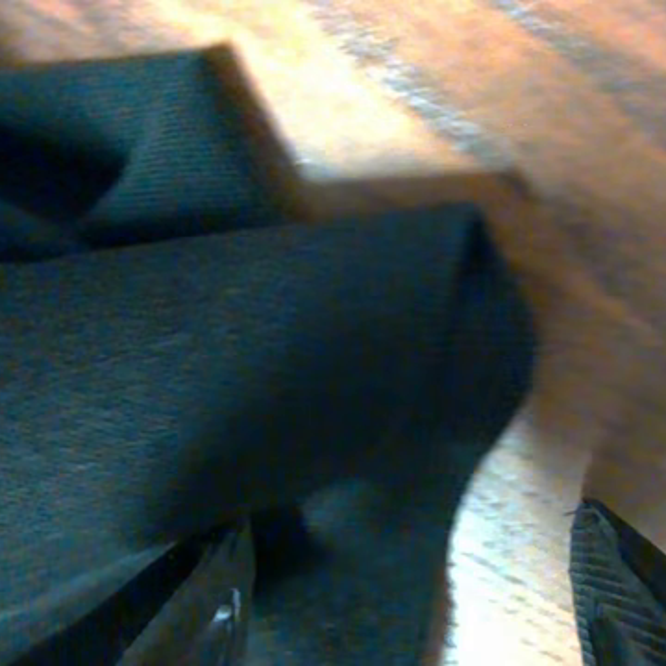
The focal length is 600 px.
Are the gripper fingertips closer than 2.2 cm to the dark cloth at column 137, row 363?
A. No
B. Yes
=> A
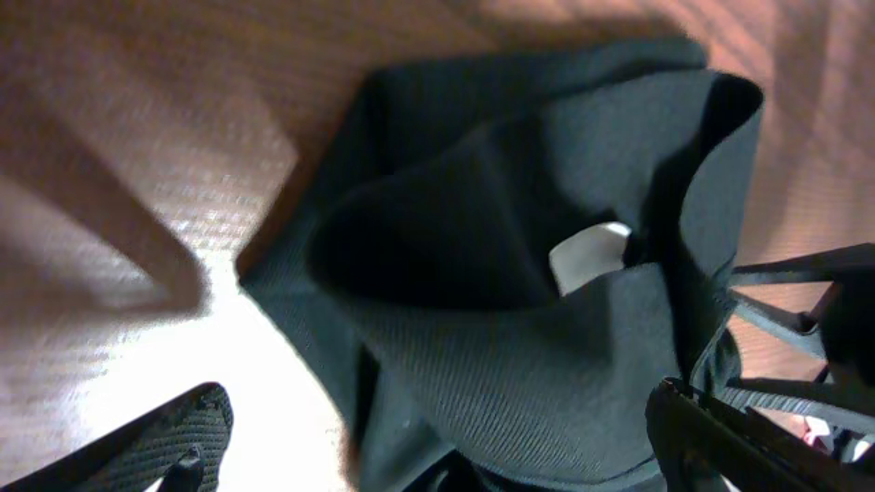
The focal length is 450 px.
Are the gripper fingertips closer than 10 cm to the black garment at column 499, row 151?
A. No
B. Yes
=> B
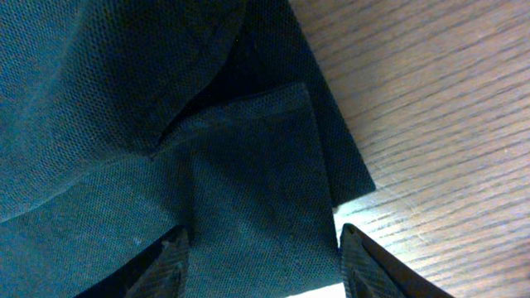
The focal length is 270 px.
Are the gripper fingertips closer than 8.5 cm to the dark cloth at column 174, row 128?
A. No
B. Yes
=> B
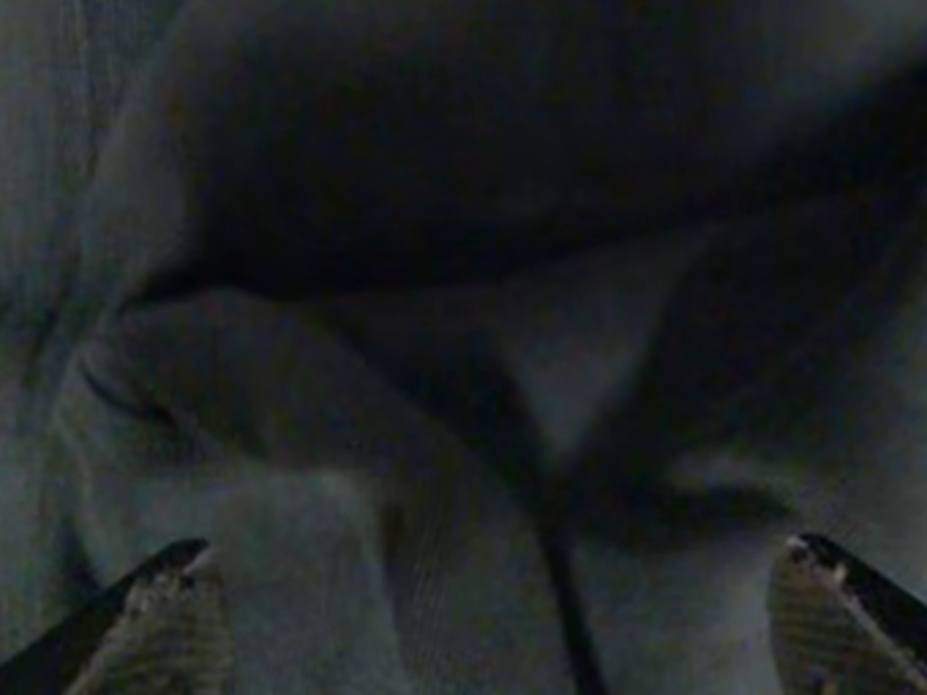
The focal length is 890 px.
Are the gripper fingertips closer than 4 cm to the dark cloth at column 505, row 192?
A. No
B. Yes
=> A
